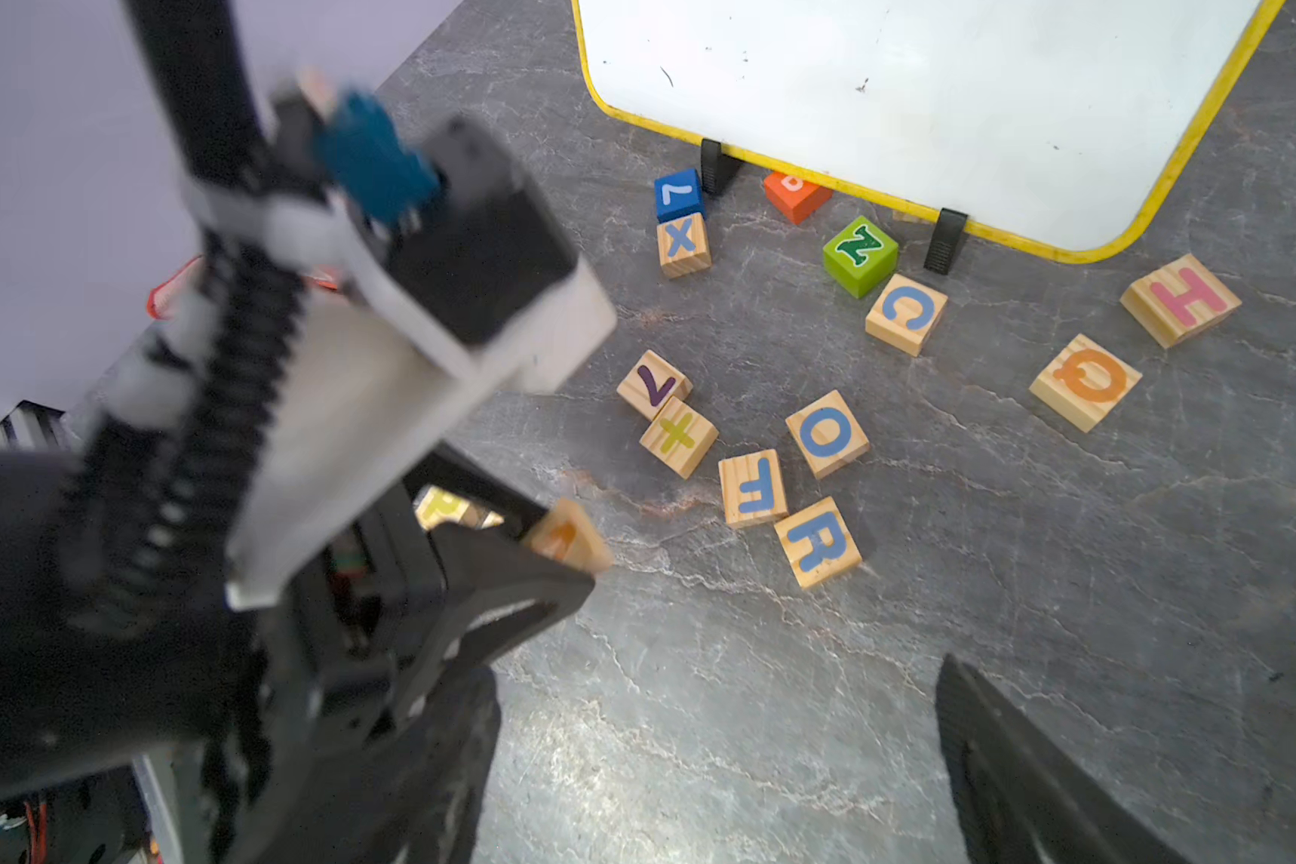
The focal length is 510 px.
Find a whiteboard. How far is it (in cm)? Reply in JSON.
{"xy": [1010, 95], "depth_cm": 21.7}
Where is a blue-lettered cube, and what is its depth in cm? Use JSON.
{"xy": [678, 189], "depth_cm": 31.8}
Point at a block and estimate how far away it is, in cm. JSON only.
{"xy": [1085, 381], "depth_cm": 22.3}
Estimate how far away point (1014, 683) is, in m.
0.20
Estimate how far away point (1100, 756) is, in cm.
18.9
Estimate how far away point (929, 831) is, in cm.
19.3
